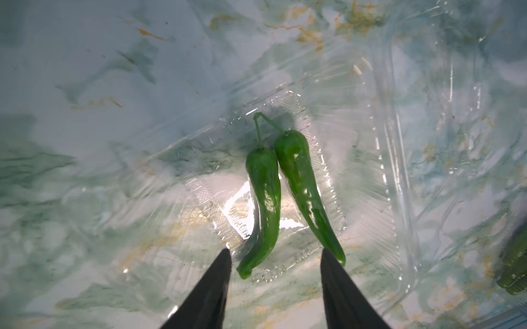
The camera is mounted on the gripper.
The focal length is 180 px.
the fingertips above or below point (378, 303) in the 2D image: Above.
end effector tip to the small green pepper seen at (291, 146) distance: 0.065m.
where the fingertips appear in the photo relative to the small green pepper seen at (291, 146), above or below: Below.
